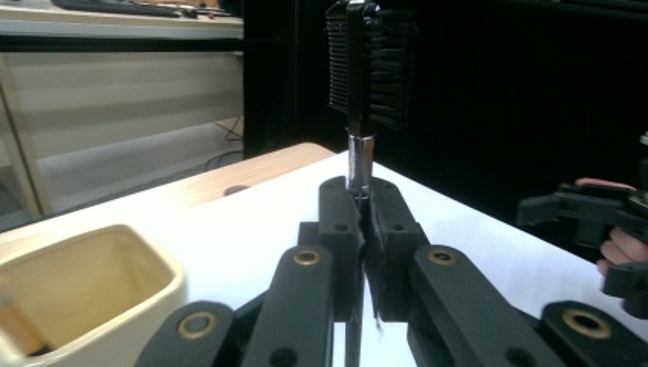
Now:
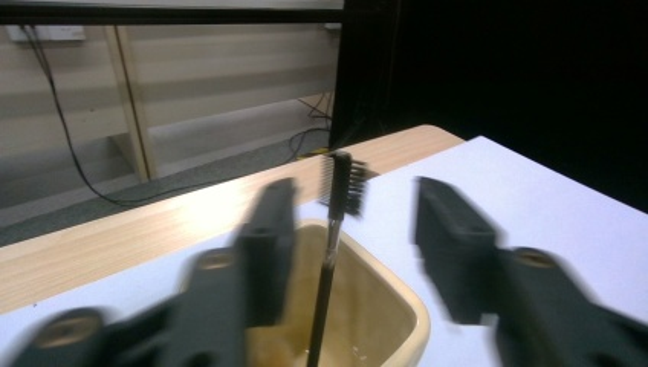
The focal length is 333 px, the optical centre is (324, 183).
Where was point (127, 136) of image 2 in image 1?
[11, 170]
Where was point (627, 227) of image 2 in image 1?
[446, 215]
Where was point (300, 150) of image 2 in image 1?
hidden
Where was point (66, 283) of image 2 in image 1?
out of view
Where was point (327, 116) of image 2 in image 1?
[242, 139]
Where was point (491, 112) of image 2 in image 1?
[381, 129]
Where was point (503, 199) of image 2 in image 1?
hidden
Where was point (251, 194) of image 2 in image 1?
[120, 215]
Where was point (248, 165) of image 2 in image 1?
hidden
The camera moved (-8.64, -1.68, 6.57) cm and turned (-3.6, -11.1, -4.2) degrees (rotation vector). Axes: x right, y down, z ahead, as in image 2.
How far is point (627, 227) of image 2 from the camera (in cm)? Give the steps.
Same point in image 1: (446, 215)
Lens distortion: small
Without the rotation = (446, 215) rotated by (3.6, 11.1, 4.2) degrees = (523, 208)
Shift in x = 523 - 627 = -104 px
Pixels from centre = 523 - 324 = 199 px
Depth = (focal length · move right - pixels from centre · move ahead) / shift = (333 · (-8.64) - 199 · 6.57) / (-104) = (-2877.12 - 1307.43) / (-104) = -4184.55 / (-104) = 40.2 cm
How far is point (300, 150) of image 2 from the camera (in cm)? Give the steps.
Same point in image 1: hidden, so can't triangulate
Estimated depth ≈ 182.0 cm
